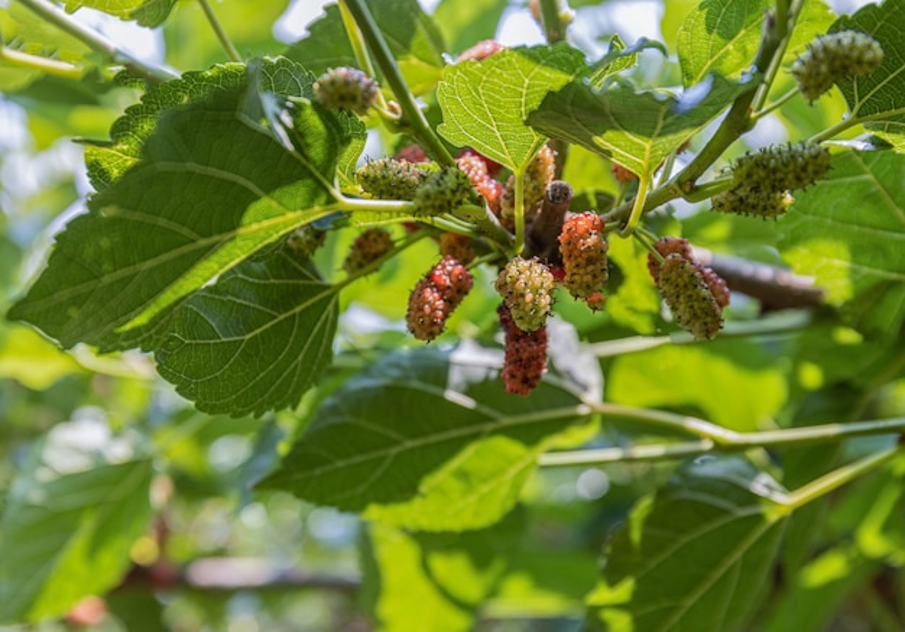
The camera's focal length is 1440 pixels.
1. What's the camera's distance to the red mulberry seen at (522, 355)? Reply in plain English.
The camera's distance to the red mulberry seen at (522, 355) comes out to 31.1 cm.
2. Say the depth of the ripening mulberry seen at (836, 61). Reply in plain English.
The ripening mulberry seen at (836, 61) is at a depth of 26.9 cm.
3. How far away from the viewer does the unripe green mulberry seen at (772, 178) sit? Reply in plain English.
The unripe green mulberry seen at (772, 178) appears at a camera distance of 27.9 cm.
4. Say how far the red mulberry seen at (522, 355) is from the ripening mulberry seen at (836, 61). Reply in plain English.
The distance separating the red mulberry seen at (522, 355) and the ripening mulberry seen at (836, 61) is roughly 9.0 cm.
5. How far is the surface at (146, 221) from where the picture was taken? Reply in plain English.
The range from the camera to the surface at (146, 221) is 27.8 cm.
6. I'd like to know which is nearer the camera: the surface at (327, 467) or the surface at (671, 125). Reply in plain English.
Of the surface at (327, 467) and the surface at (671, 125), the camera is closer to the surface at (671, 125).
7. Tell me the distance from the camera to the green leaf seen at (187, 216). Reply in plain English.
Seen from the camera, the green leaf seen at (187, 216) lies at a depth of 28.0 cm.
